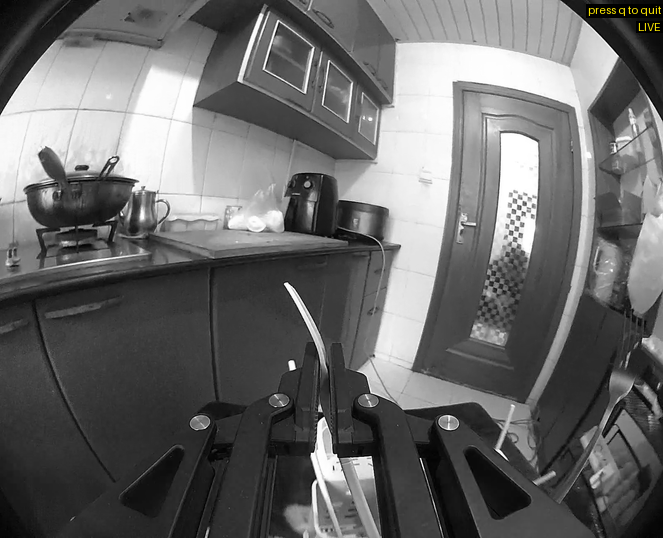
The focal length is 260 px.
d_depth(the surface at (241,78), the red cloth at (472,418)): 0.182 metres
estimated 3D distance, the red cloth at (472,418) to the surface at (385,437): 0.501 metres
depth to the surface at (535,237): 1.070 metres
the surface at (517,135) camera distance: 0.997 metres
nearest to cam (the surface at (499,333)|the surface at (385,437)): the surface at (385,437)
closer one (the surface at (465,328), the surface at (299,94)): the surface at (299,94)
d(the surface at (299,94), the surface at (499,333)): 1.625 metres
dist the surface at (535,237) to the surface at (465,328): 0.697 metres
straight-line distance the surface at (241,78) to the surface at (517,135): 1.469 metres
